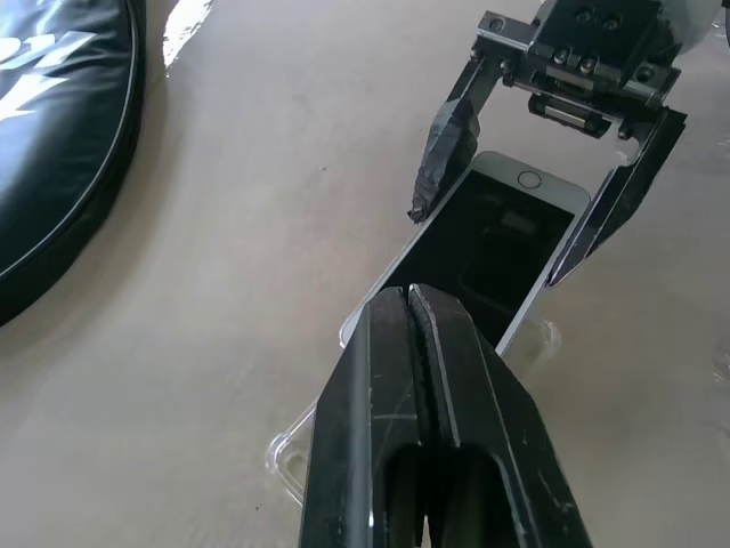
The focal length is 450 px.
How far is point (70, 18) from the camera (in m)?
0.321
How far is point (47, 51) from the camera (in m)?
0.304
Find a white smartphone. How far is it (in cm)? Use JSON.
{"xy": [487, 248], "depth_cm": 18.2}
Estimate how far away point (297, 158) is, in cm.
27.3
